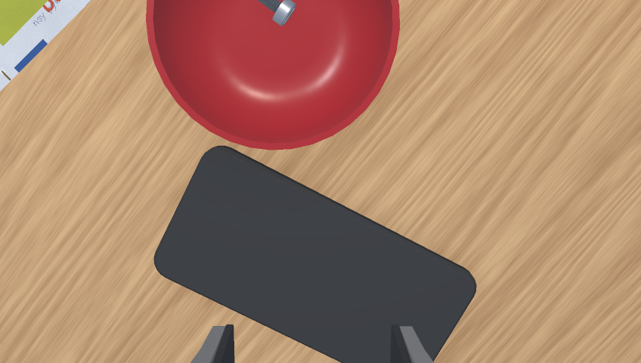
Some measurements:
depth to the bowl seen at (273, 65) ... 243mm
the phone seen at (307, 263) depth estimate ... 258mm
the spot at pixel (265, 66) z distance from camera ... 243mm
depth to the spot at pixel (568, 276) ... 268mm
the spot at pixel (70, 357) depth estimate ... 277mm
